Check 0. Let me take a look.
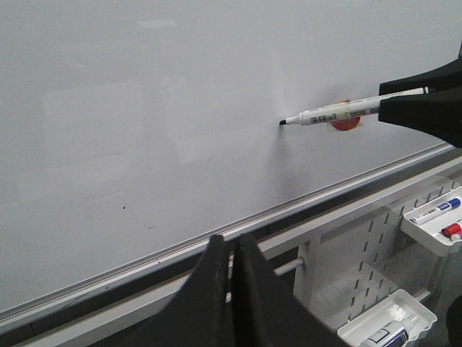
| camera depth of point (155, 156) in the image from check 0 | 29.4 cm |
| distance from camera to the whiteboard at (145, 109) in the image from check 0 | 27.2 cm |
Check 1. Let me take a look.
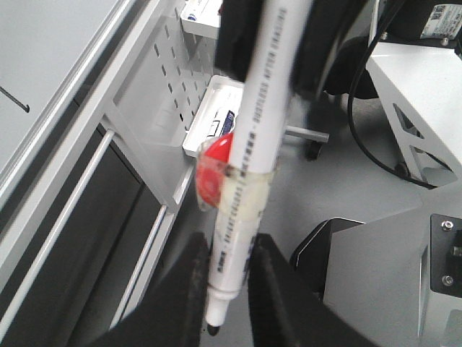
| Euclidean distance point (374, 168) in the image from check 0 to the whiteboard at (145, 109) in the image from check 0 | 34.1 cm |
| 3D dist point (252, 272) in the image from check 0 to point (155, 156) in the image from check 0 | 22.0 cm |
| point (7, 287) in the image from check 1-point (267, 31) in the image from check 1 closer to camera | Point (267, 31) in the image from check 1 |
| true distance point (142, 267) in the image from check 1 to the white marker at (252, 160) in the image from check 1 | 65.6 cm |
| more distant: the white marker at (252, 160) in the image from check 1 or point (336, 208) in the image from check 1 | Point (336, 208) in the image from check 1 |
